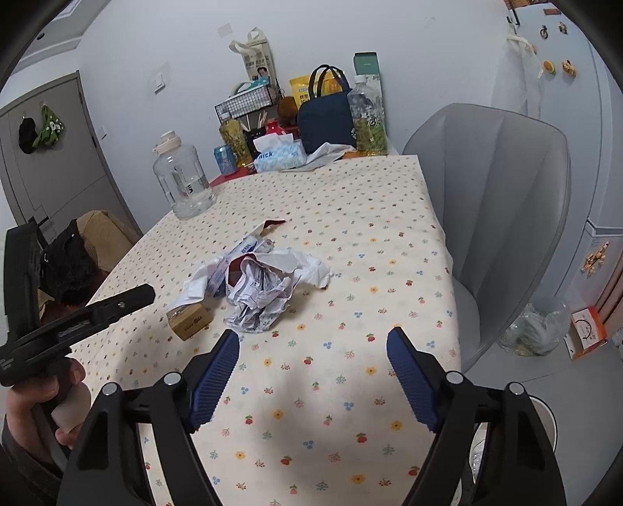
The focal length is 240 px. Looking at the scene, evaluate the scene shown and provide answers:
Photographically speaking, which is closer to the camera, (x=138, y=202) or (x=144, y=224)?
(x=138, y=202)

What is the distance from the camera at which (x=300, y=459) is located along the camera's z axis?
5.05 inches

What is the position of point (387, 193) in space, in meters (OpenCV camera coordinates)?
(0.133, -0.129, 0.391)

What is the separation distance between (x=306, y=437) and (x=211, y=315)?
0.177m

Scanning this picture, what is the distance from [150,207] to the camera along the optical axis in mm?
1412

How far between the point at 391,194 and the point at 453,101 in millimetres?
795

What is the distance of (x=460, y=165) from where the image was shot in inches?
18.41

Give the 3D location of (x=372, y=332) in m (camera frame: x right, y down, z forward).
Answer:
(0.053, 0.057, 0.200)

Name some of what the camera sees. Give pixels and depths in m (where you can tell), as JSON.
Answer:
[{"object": "box", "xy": [191, 319], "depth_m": 0.235}, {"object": "paper ball", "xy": [261, 296], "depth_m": 0.194}, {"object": "grey chair", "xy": [502, 187], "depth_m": 0.370}, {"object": "white bin", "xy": [547, 422]}]

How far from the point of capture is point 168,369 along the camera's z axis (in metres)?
0.209

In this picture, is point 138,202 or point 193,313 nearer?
point 193,313

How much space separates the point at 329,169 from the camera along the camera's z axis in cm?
53.7

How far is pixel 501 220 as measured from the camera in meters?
0.389

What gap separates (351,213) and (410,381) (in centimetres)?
31.0

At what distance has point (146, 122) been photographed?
3.190 feet

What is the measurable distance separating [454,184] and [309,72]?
74.8 centimetres

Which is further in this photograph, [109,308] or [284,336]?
[284,336]

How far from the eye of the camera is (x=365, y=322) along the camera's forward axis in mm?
210
